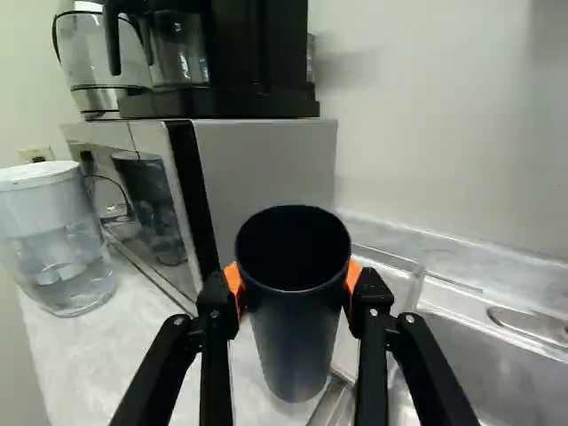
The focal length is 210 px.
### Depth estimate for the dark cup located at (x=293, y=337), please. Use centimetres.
12.9 centimetres.

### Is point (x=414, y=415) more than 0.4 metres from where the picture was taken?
No.

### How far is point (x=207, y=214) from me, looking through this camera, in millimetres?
250 millimetres.

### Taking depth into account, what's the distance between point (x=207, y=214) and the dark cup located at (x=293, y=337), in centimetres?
17.8 centimetres.

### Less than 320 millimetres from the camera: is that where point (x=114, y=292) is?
No.

